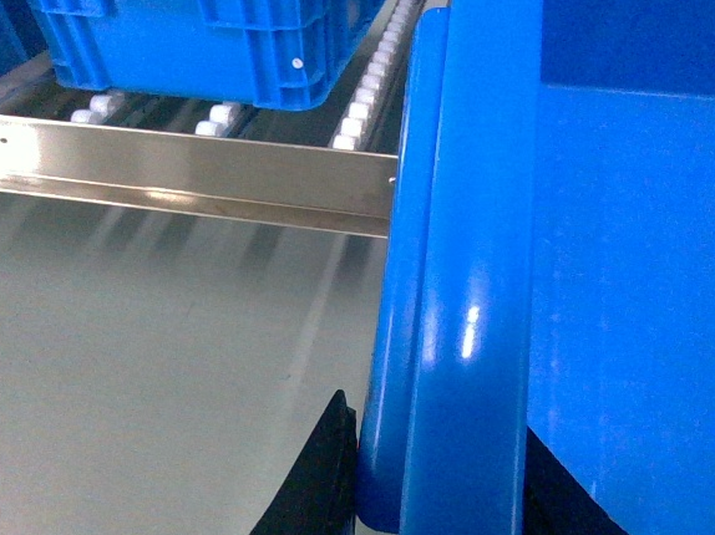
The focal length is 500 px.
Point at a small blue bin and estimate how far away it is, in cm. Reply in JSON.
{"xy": [262, 46], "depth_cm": 49.7}
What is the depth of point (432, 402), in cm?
6.8
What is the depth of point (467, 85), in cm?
7.9
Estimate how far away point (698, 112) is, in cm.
25.8
